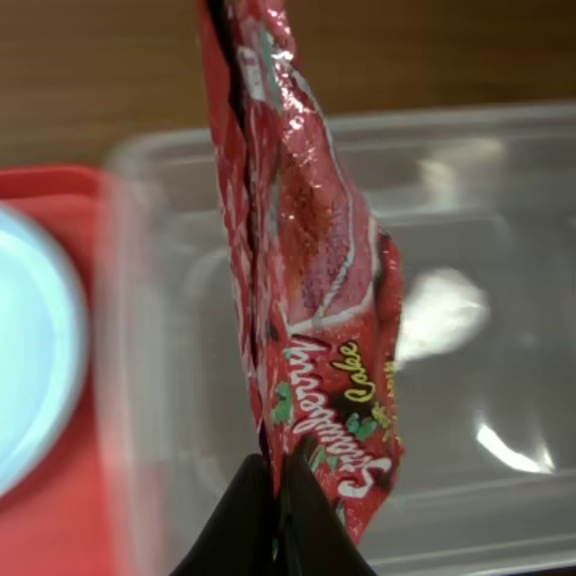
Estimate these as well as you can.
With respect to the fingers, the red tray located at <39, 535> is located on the left.
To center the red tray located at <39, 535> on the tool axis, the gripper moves 12 centimeters to the left and 16 centimeters down.
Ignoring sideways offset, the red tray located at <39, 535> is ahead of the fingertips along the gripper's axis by 12 centimeters.
